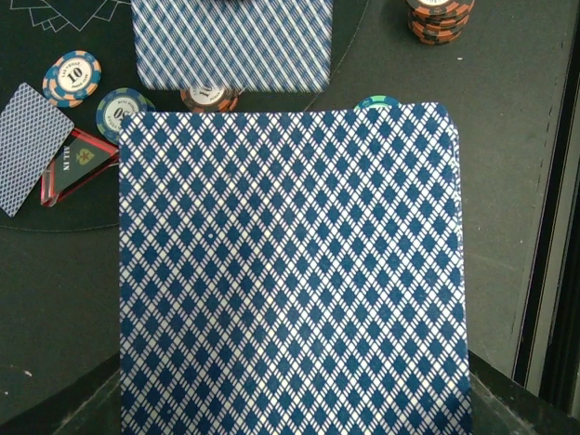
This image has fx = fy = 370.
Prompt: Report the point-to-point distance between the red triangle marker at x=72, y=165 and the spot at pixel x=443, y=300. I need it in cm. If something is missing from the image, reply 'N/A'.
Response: 28.2

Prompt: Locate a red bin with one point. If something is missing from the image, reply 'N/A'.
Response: N/A

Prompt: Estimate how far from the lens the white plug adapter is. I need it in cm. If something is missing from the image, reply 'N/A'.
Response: N/A

